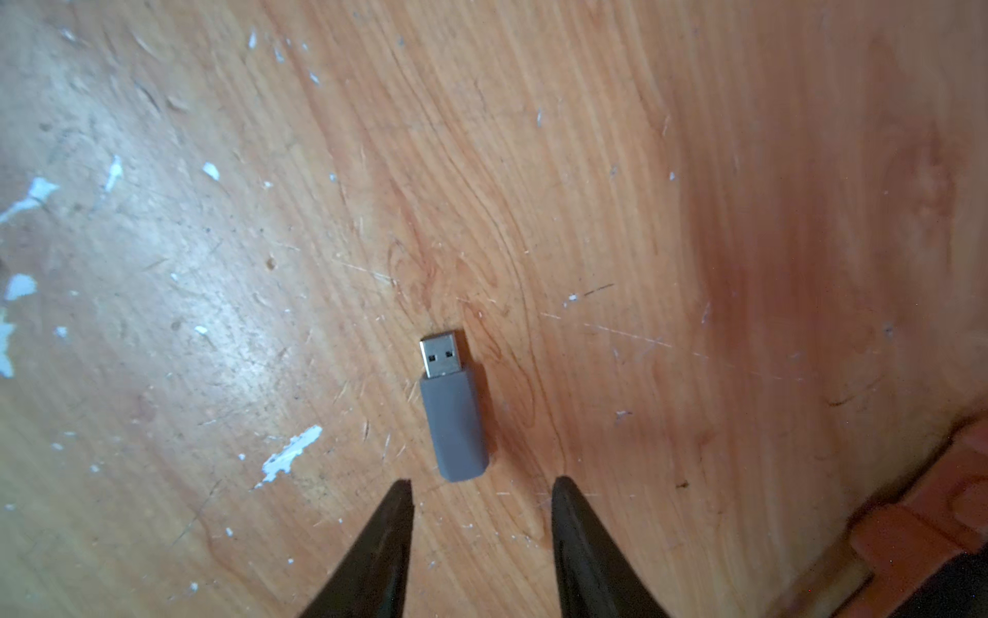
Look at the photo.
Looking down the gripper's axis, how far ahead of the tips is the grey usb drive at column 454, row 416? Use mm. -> 32 millimeters
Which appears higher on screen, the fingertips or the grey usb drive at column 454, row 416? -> The grey usb drive at column 454, row 416
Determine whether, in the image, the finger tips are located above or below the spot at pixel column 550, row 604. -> Above
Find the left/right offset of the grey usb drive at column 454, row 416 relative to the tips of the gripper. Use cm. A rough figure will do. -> Left 1 centimeter
